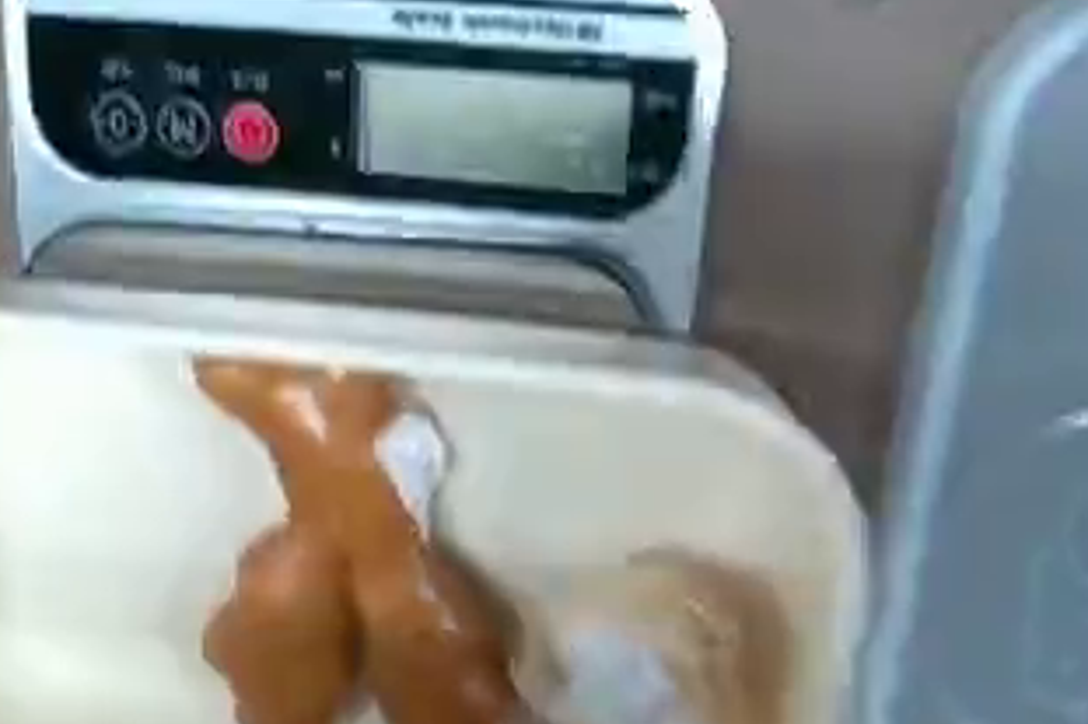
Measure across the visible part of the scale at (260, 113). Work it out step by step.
Physical span ≈ 14.7 cm
Opposite edges: (7, 85), (711, 147)
Span in the image = √((711 − 7)² + (147 − 85)²) = 707 px
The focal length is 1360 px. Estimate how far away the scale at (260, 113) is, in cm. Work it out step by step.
Depth = focal length × physical span ÷ span in the image = 1360 × 14.7 ÷ 707 = 28.3 cm
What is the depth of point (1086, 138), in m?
0.272
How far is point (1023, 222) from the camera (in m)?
0.280
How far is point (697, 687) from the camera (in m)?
0.265
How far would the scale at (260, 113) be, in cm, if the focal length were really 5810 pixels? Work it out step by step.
Depth = focal length × physical span ÷ span in the image = 5810 × 14.7 ÷ 707 = 120.8 cm
